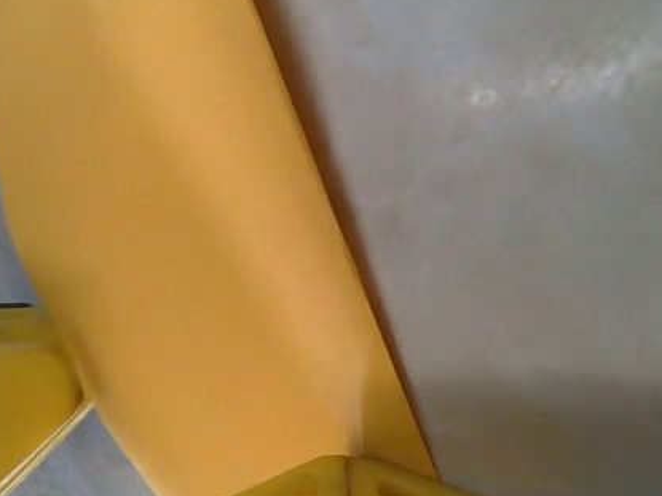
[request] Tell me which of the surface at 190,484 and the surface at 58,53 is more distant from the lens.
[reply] surface at 190,484
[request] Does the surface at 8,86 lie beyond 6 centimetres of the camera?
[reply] yes
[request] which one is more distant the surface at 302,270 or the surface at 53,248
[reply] surface at 53,248
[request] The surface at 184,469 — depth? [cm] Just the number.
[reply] 13.4
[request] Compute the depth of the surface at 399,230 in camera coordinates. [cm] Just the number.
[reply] 7.0
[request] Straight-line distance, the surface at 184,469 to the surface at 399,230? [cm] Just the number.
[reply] 8.9
